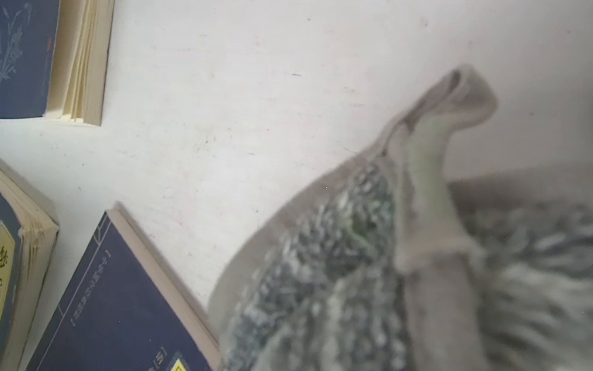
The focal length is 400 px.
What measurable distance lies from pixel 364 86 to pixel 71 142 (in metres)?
0.195

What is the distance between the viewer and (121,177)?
22.9cm

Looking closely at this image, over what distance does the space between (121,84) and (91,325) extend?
12.9cm

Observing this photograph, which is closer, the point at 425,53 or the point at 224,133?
the point at 425,53

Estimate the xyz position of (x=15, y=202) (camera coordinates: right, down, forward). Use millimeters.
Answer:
(-184, 10, 266)

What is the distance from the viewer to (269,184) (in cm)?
17.9

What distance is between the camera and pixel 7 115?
0.864ft

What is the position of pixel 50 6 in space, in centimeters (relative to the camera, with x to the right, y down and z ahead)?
(-14.9, -10.1, 23.7)

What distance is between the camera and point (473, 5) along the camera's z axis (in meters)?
0.140

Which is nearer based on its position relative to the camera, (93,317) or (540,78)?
(540,78)

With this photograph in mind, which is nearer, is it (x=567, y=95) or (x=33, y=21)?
(x=567, y=95)

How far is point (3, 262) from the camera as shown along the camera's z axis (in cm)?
26.3

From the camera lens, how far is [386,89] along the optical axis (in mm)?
154

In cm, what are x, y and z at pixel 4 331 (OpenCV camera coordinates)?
(-18.5, 8.5, 26.2)

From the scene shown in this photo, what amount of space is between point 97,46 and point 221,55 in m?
0.093

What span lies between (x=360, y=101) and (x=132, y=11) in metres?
0.153

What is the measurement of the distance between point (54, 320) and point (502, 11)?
283mm

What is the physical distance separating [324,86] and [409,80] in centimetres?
3.5

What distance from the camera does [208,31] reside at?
19.8cm

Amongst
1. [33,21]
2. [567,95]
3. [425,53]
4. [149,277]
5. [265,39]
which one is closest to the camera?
[567,95]

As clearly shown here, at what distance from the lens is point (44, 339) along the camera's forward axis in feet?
0.846

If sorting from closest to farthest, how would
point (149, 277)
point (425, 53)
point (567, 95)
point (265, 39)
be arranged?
point (567, 95) < point (425, 53) < point (265, 39) < point (149, 277)

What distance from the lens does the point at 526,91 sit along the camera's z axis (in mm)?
132
